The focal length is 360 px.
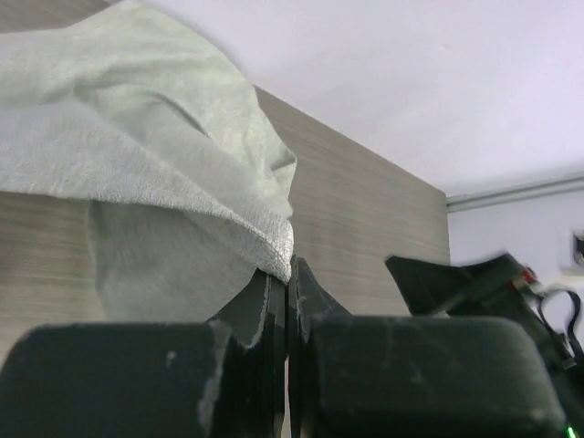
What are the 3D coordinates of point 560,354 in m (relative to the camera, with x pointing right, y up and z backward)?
(0.217, -0.108, -0.287)

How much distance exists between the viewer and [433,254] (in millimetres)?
769

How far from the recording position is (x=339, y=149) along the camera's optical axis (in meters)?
0.597

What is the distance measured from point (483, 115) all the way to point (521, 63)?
0.371 ft

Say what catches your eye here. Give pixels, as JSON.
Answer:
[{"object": "napkin", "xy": [137, 127]}]

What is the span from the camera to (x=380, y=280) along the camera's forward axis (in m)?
0.616

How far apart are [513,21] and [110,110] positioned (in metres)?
0.403

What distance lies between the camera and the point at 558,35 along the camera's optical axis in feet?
1.252

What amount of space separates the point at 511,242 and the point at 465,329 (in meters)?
0.890

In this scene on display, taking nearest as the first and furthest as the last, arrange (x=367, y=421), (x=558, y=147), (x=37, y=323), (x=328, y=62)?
(x=367, y=421) < (x=37, y=323) < (x=328, y=62) < (x=558, y=147)

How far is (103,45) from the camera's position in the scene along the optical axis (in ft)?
1.033

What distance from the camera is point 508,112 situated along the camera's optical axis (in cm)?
52.2

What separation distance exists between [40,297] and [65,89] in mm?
167

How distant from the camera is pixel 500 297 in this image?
30.5 centimetres

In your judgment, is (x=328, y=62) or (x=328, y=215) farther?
(x=328, y=215)

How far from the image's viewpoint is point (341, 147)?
602 mm

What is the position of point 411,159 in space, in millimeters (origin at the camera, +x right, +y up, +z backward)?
(227, 119, -687)
